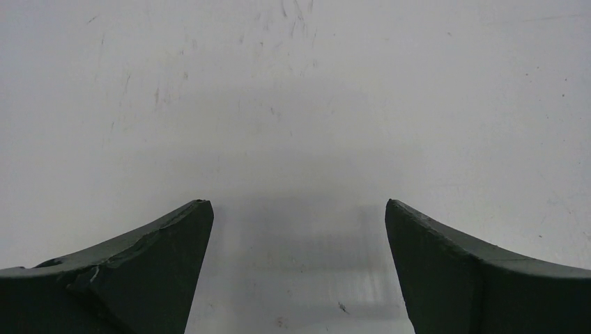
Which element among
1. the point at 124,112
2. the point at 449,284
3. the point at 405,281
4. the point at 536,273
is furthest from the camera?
the point at 124,112

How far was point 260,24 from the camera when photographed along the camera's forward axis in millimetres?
228

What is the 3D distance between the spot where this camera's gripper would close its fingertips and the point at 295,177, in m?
0.041

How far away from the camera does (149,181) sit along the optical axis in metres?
0.205

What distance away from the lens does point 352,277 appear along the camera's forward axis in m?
0.165

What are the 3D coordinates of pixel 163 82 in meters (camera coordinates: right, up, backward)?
(-0.103, 0.066, -0.228)

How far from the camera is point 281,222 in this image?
18.1 centimetres

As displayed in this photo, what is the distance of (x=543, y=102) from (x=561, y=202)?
5.9 centimetres

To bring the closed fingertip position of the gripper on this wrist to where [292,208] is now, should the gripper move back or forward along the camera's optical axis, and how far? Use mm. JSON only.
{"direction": "forward", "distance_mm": 33}

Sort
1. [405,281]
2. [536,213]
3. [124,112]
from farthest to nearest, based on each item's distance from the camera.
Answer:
[124,112] → [536,213] → [405,281]

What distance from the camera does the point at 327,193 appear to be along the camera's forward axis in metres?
0.181

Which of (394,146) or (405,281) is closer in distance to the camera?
(405,281)

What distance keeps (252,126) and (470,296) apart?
0.525ft

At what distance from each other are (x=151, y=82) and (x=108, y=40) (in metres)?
0.067

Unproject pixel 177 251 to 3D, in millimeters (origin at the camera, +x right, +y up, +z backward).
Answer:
(-45, -30, -110)

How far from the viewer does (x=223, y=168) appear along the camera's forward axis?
0.198 meters

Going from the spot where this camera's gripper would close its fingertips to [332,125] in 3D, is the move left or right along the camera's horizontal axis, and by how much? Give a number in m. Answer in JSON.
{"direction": "right", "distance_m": 0.023}

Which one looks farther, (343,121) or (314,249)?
(343,121)

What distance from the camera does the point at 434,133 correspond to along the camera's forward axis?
181 millimetres

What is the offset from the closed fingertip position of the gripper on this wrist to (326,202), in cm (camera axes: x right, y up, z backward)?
(1.8, -0.2, -3.1)

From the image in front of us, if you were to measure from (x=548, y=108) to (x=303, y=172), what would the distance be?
148 millimetres

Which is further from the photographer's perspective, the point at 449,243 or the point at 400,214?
the point at 400,214

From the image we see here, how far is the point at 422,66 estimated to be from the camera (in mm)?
195

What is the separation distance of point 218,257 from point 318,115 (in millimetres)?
108

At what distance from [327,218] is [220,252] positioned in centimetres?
6.7

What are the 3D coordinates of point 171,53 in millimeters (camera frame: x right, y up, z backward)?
(-100, 91, -235)

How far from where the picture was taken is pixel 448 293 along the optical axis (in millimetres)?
86
